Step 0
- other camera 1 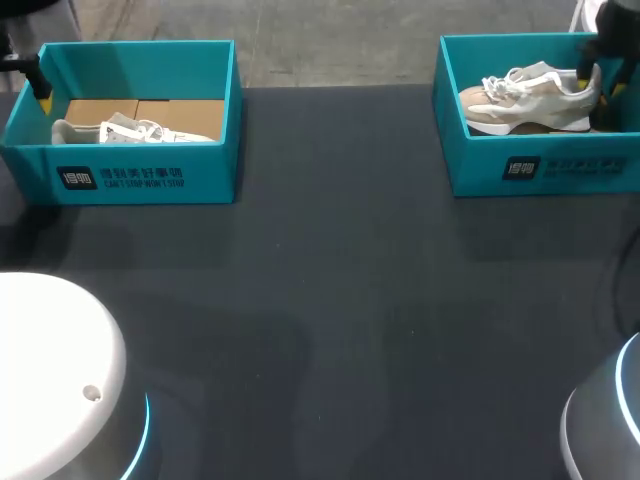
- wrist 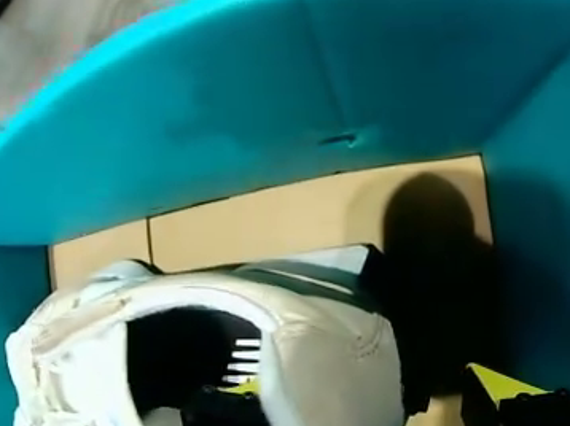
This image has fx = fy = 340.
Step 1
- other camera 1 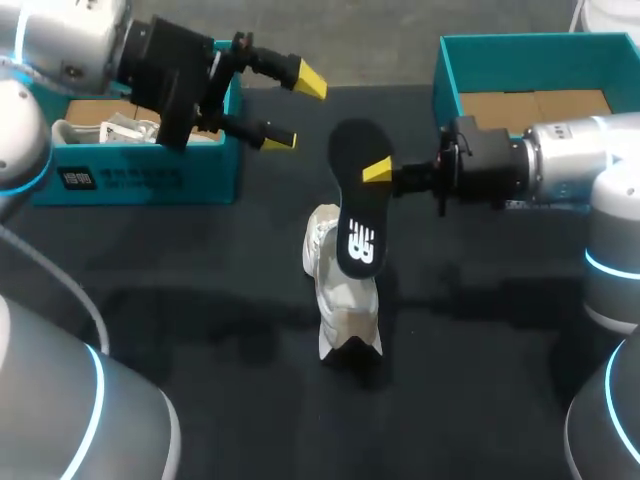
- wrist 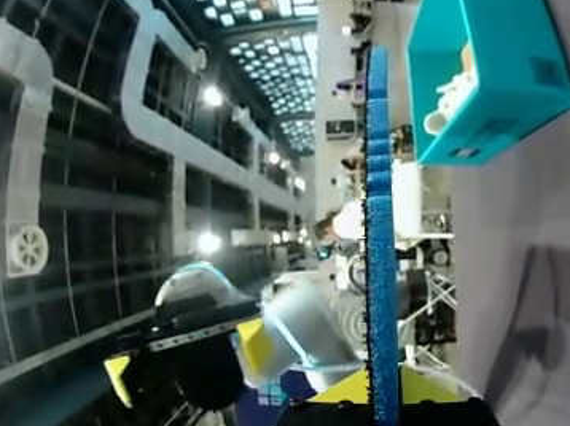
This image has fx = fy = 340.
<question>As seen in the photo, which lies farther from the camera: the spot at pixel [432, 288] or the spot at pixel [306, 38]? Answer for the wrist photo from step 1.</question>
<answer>The spot at pixel [306, 38]</answer>
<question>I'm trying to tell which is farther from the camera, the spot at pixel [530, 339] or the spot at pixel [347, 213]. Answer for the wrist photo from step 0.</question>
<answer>The spot at pixel [347, 213]</answer>
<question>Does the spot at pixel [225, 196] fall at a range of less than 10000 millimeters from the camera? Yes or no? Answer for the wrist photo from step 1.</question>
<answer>Yes</answer>
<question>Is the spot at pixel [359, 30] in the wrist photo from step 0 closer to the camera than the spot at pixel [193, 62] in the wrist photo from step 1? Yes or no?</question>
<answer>Yes</answer>
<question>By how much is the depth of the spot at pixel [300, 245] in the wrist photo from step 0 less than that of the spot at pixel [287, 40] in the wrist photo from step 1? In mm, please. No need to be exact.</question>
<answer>6601 millimeters</answer>
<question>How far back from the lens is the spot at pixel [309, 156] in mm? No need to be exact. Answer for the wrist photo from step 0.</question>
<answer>Roughly 147 millimeters</answer>
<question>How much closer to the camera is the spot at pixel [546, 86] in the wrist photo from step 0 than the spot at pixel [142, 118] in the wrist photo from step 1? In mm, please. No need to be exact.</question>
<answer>5489 millimeters</answer>
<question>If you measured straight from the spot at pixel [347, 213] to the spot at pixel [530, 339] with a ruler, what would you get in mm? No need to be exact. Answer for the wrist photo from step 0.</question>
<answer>Roughly 113 millimeters</answer>
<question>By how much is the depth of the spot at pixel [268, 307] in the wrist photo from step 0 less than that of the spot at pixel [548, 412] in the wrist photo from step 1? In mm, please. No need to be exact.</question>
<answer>231 millimeters</answer>
